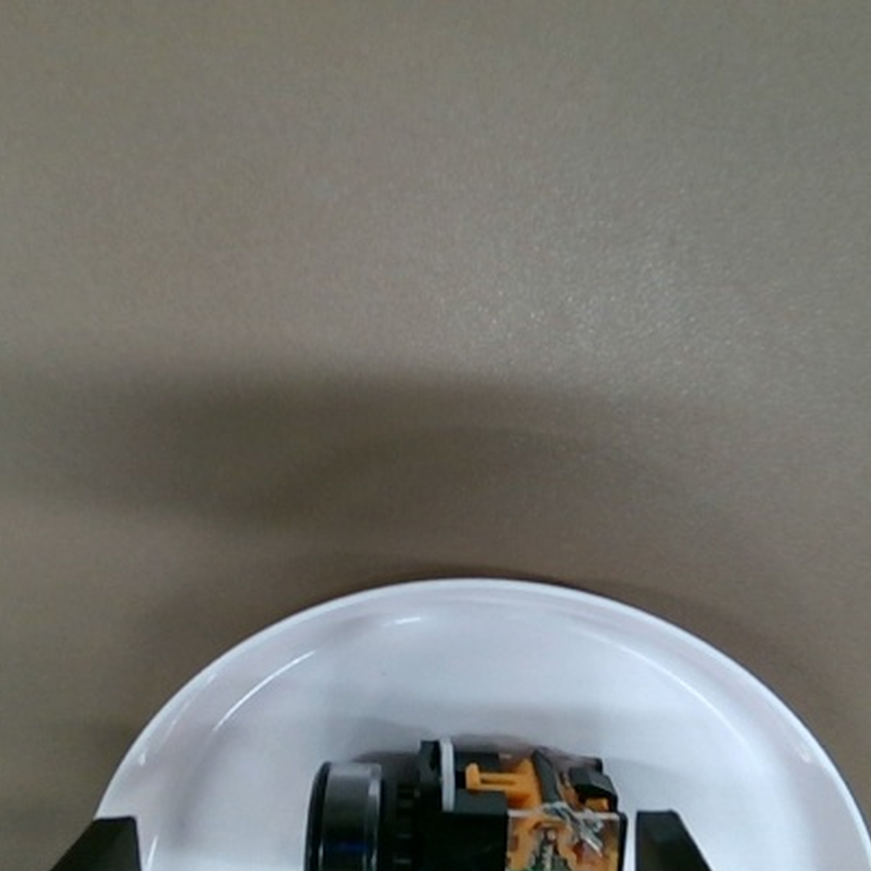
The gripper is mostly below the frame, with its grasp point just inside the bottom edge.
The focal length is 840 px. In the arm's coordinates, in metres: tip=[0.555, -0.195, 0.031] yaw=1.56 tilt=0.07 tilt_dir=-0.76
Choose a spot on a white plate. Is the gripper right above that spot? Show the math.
White plate: at (382, 670)
Where the gripper would land: (398, 772)
Offset right in the image ≈ -0.003 m
Offset up in the image ≈ 0.022 m
Image right, in the arm's axes = (cos(yaw), sin(yaw)) = (cos(1.56), sin(1.56)) = (0.011, 1.000)
Image up, in the arm's axes = (-sin(yaw), cos(yaw)) = (-1.000, 0.011)
Move = offset right × image right + offset up × image up = -0.003 × (0.011, 1.000) + 0.022 × (-1.000, 0.011) = (-0.022, -0.003) m
New position = tip + move = (0.555, -0.195) + (-0.022, -0.003) = (0.533, -0.198) m
Distance to move = √((-0.022)² + (-0.003)²) = 0.022 m
Lined up (within 0.02 m)? 0.022 ≥ 0.02, so no
